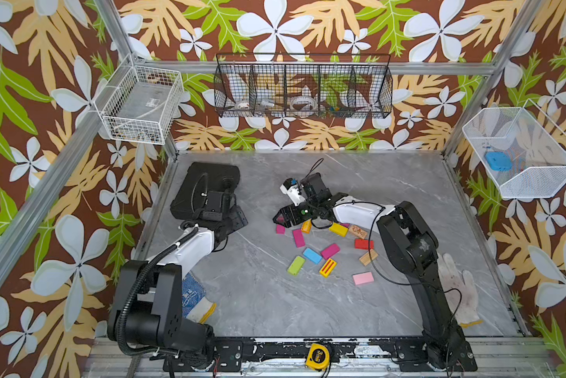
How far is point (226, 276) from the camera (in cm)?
89.3
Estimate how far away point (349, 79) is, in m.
0.965
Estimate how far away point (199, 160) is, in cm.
119.8
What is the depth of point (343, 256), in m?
0.938
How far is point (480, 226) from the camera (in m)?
1.062
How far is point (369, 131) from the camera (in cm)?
118.7
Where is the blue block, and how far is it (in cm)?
(314, 257), 92.2 cm
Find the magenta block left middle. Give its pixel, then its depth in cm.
(298, 236), 98.2 cm
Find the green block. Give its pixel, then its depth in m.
(293, 268), 0.902 m
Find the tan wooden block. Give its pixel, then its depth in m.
(365, 259), 0.921 m
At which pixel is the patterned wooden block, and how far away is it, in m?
(354, 230), 0.977 m
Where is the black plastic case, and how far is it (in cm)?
(200, 178), 106.2 cm
